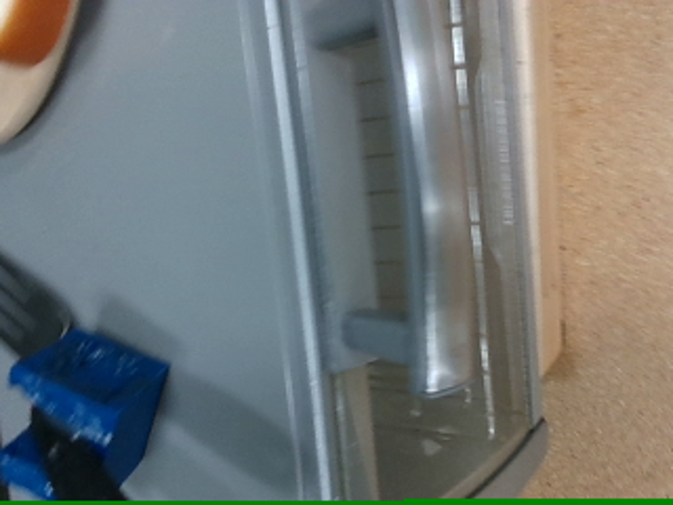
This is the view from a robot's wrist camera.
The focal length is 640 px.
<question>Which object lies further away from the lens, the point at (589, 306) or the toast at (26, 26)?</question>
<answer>The point at (589, 306) is the more distant one.</answer>
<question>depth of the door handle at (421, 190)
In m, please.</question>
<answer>About 0.179 m from the camera.</answer>
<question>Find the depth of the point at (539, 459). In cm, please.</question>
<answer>Looks like 34.6 cm.</answer>
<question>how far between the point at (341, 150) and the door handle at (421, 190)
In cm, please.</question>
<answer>Approximately 5.0 cm.</answer>
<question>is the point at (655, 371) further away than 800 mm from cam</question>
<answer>no</answer>
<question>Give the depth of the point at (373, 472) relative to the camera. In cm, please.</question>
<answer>It's roughly 23.8 cm from the lens.</answer>
